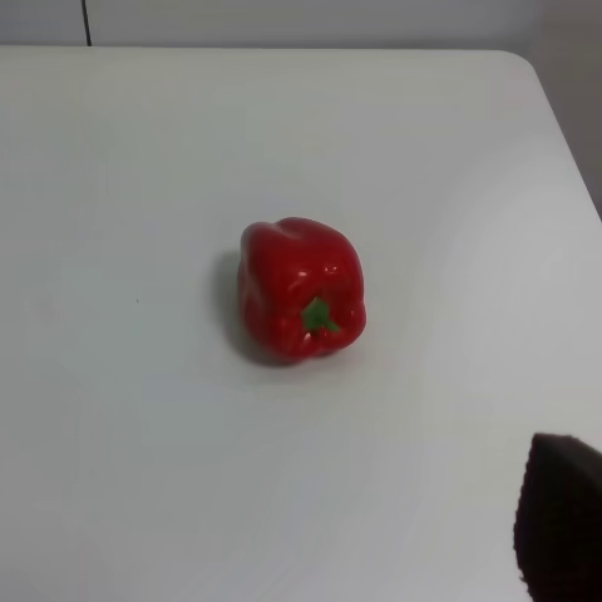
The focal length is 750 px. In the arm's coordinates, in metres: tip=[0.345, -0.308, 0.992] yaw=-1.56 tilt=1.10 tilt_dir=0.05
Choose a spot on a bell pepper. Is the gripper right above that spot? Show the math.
Bell pepper: pixel (302, 306)
Where the gripper would land: below the picture
Offset right in the picture ~ 0.027 m
Offset up in the picture ~ 0.222 m
Picture right, in the arm's axes = (cos(yaw), sin(yaw)) = (cos(-1.56), sin(-1.56)) = (0.011, -1.000)
Picture up, in the arm's axes = (-sin(yaw), cos(yaw)) = (1.000, 0.011)
Move = offset right * picture right + offset up * picture up = 0.027 * (0.011, -1.000) + 0.222 * (1.000, 0.011) = (0.222, -0.025) m
New position = tip + move = (0.345, -0.308) + (0.222, -0.025) = (0.567, -0.333) m
Distance to move = sqrt(0.222**2 + (-0.025)**2) = 0.223 m
Lined up (within 0.02 m)? 0.223 >= 0.02, so no
